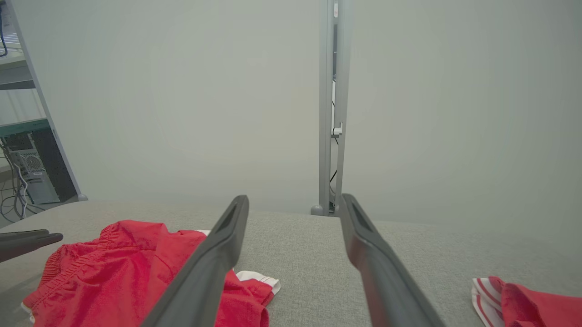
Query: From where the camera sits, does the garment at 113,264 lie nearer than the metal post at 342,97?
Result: yes
